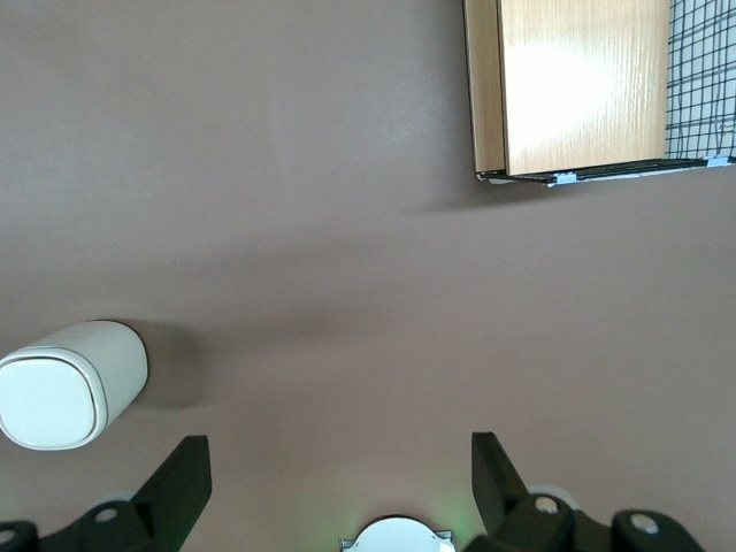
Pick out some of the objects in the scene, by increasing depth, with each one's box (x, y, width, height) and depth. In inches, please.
light wooden box: [465, 0, 204, 176], 16.8 in
white plastic canister: [0, 321, 147, 130], 20.6 in

